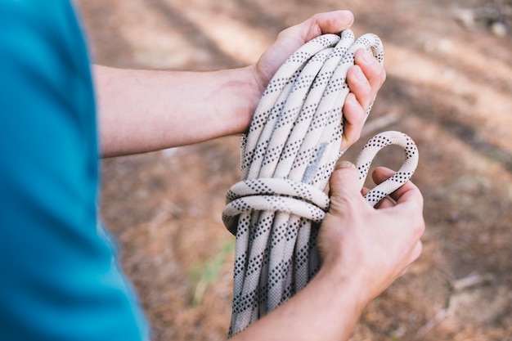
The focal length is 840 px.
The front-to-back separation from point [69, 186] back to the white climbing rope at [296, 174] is 203 millimetres.
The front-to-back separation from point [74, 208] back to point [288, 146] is 206 millimetres.
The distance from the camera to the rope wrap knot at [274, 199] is 611 millimetres.
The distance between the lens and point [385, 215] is 602 millimetres.
